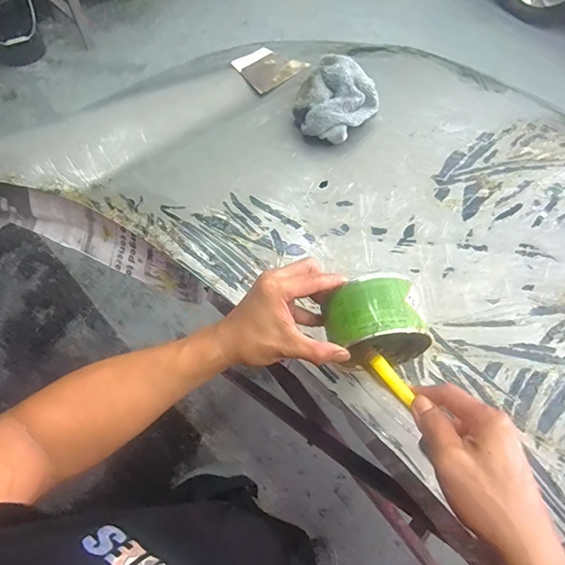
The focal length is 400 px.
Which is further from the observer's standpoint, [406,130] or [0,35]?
[0,35]

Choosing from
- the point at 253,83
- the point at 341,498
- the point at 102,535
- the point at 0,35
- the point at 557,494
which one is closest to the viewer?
the point at 102,535

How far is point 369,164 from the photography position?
63.9 cm

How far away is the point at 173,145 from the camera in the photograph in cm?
66.4

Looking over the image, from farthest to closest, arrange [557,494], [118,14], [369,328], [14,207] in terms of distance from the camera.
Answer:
[118,14]
[14,207]
[557,494]
[369,328]

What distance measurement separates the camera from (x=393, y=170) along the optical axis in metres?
0.634

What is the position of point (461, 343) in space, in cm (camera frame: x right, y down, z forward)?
(23.0, 7.9, 51.2)

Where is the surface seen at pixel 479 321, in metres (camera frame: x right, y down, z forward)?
(0.259, 0.051, 0.526)

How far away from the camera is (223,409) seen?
138.5 cm

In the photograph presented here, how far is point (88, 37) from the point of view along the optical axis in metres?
2.084

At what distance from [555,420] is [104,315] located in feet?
4.673

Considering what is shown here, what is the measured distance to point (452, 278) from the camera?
0.550 metres

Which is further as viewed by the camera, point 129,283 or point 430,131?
point 129,283

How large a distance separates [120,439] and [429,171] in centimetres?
56.8

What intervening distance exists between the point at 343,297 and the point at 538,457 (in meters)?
0.305

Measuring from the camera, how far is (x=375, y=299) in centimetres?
37.1

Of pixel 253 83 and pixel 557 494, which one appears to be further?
pixel 253 83

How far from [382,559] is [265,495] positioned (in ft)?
1.298

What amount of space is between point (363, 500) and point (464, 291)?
39.32 inches

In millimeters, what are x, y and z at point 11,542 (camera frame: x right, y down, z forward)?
(-161, 155, 239)

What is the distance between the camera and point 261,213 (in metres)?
0.599

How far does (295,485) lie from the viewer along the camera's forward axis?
4.180 ft

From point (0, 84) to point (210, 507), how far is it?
234.5 centimetres
